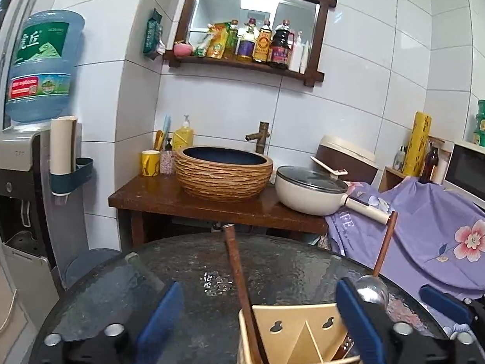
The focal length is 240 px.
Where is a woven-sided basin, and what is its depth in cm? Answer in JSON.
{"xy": [223, 173], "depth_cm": 76.4}
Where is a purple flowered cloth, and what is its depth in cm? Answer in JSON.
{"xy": [455, 235], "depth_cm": 68.1}
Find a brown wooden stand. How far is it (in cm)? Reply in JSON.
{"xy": [198, 204], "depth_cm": 79.9}
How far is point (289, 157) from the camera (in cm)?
119.7
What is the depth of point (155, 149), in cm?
104.9
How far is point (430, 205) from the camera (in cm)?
85.3
